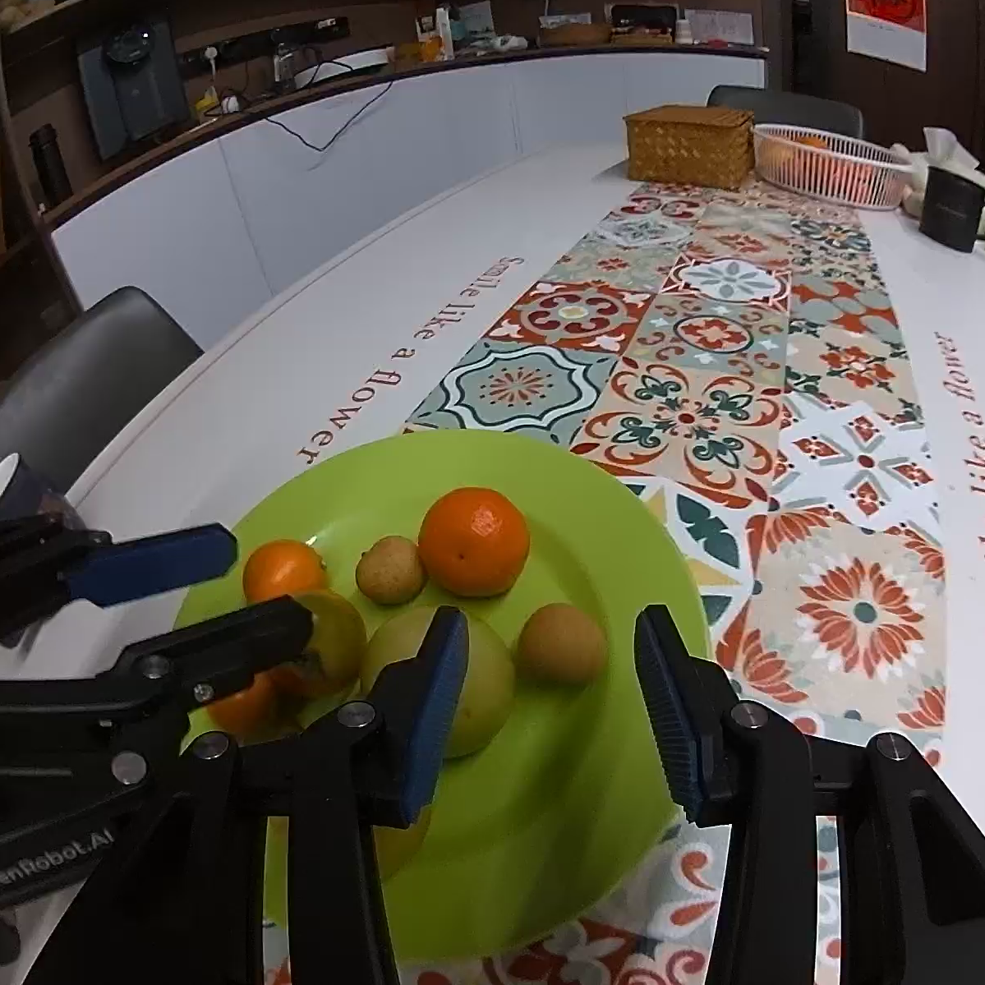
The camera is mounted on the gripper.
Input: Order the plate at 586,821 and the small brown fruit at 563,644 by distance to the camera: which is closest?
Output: the plate
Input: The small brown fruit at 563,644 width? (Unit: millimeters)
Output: roughly 30 mm
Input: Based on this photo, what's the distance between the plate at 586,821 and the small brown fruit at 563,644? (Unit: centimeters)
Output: roughly 5.6 cm
